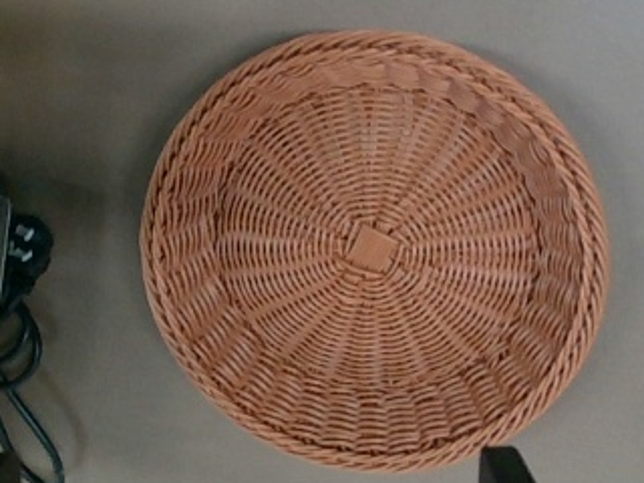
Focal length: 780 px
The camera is 507 mm above the table.
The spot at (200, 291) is 29 mm above the table.
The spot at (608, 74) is 0 mm above the table.
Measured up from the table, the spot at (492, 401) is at 37 mm.
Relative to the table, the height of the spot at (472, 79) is 52 mm.
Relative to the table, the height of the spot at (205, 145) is 40 mm.
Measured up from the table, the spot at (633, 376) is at 0 mm.
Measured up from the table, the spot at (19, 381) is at 19 mm.
